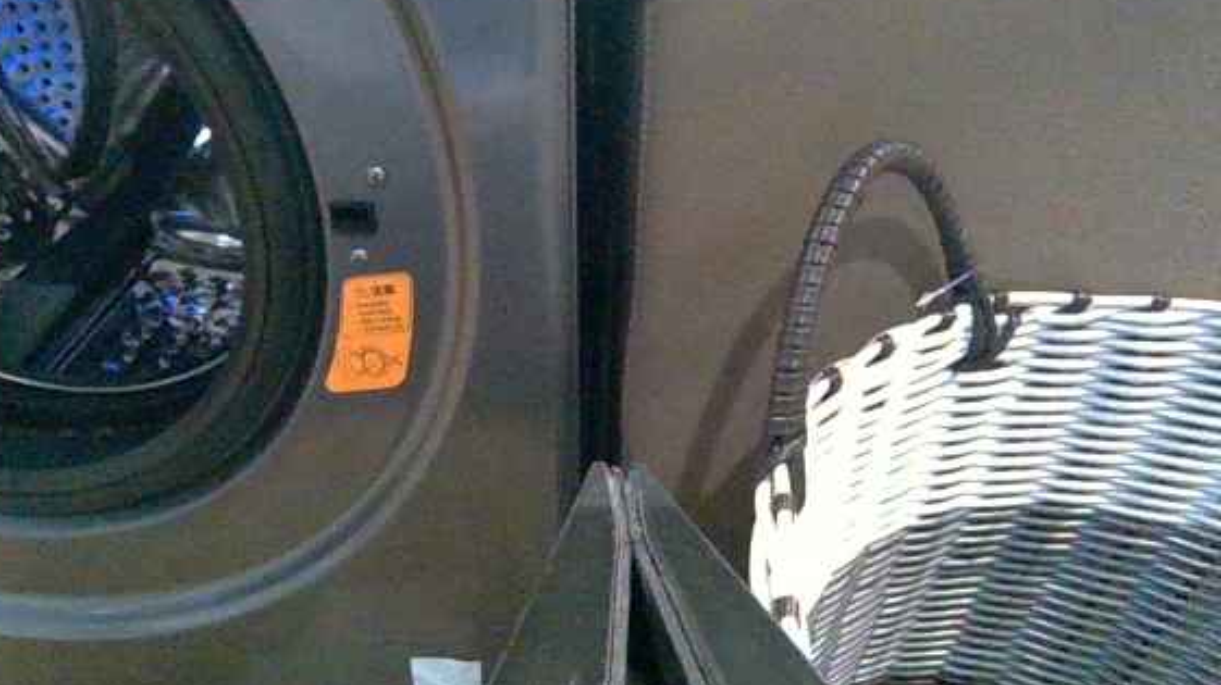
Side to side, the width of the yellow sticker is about 30 millimeters.
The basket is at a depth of 415 millimeters.
